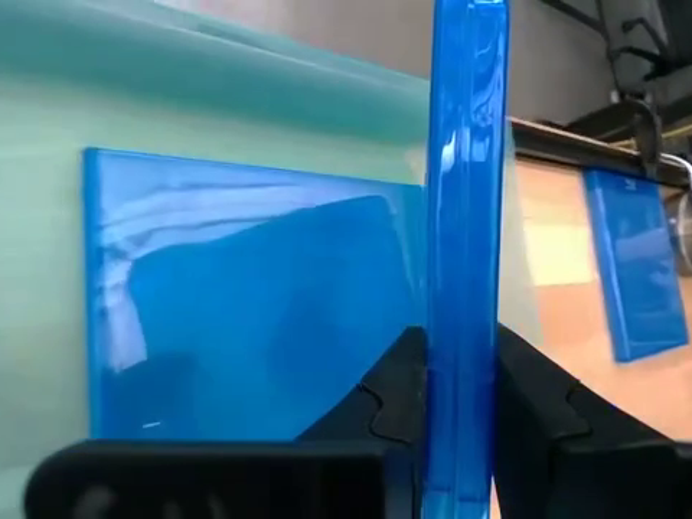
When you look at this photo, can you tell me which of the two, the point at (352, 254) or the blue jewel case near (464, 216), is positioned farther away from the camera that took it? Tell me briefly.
The point at (352, 254) is more distant.
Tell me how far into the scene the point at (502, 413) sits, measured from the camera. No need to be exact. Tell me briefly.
Close to 3 inches.
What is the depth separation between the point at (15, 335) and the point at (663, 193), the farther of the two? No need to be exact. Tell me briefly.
The point at (663, 193) sits 13 inches further back.
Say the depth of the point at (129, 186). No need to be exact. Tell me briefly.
Its depth is about 8 inches.
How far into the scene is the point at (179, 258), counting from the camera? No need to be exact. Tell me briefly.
Approximately 8 inches.
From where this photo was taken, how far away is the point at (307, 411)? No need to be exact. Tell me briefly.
Its depth is about 9 inches.
